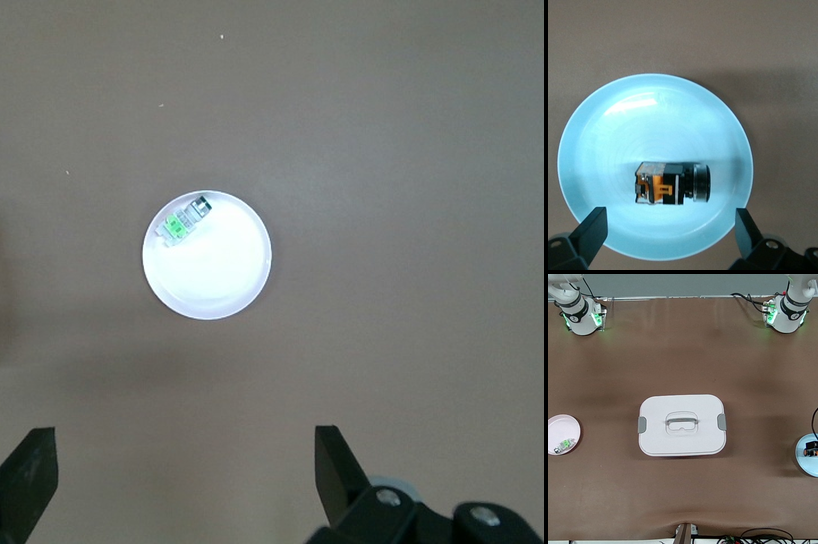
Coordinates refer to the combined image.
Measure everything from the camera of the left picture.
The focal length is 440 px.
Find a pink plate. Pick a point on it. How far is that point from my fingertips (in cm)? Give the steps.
Where the fingertips would meet: at (185, 433), depth ≈ 16.4 cm
Pink plate: at (224, 278), depth ≈ 64.4 cm
Forward = object depth − fingertip depth = 64.4 − 16.4 = 48.0 cm
Right of the fingertips ≈ 2.4 cm
Down from the fingertips ≈ -5.3 cm
Straight-line distance = √(forward² + right² + down²) = √(48.0² + 2.4² + (-5.3)²) = 48.4 cm
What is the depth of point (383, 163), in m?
0.63
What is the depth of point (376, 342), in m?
0.66
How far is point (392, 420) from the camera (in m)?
0.66
